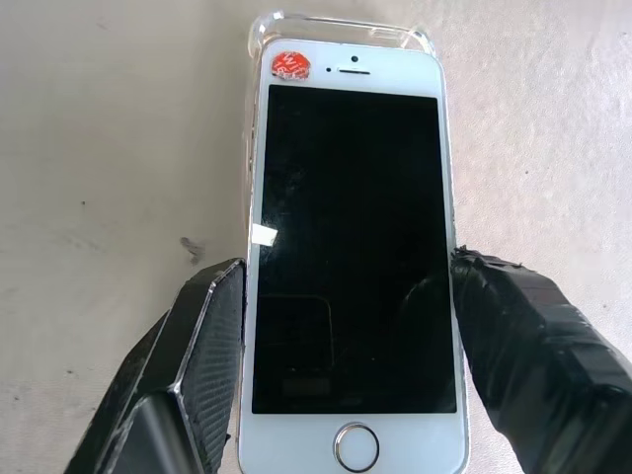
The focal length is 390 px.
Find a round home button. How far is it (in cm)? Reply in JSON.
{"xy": [356, 444], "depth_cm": 8.7}
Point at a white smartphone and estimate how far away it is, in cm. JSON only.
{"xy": [352, 382], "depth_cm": 9.2}
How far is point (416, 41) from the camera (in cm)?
13.2
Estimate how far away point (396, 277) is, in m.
0.099
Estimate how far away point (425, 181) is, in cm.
10.8
